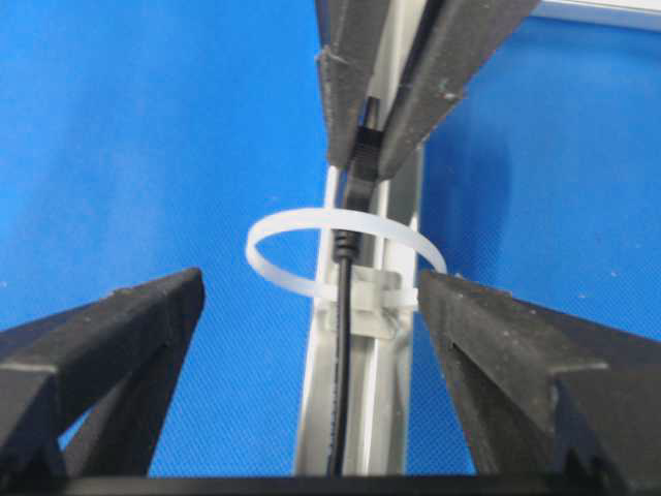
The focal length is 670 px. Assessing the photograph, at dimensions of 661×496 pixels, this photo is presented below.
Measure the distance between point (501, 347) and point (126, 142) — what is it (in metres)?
0.17

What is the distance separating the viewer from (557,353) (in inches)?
3.83

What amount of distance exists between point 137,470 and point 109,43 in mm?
190

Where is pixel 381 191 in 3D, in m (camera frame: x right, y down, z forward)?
(0.017, -0.020, 0.205)

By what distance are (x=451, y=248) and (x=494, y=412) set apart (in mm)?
106

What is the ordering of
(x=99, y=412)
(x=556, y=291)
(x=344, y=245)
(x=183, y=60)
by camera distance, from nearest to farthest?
(x=99, y=412) < (x=344, y=245) < (x=556, y=291) < (x=183, y=60)

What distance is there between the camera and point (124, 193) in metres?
0.23

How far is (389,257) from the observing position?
0.19 m

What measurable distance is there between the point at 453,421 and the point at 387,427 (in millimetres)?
40

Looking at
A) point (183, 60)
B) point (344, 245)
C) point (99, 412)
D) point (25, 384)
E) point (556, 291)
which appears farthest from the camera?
point (183, 60)

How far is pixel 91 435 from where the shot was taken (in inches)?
4.74

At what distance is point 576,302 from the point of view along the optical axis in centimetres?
21.8

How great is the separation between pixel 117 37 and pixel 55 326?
0.18 m

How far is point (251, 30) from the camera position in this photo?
0.26m

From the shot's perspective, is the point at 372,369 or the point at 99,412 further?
the point at 372,369

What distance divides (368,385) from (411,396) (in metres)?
0.03

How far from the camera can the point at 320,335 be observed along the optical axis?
180 millimetres

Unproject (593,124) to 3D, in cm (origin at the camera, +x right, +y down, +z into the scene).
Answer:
(9.8, -4.9, 24.6)

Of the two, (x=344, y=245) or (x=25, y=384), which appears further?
(x=344, y=245)

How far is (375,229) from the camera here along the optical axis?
0.469ft

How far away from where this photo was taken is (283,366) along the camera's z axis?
0.21 m

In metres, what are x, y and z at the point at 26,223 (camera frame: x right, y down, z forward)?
(-0.101, -0.011, 0.227)

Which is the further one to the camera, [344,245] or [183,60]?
[183,60]
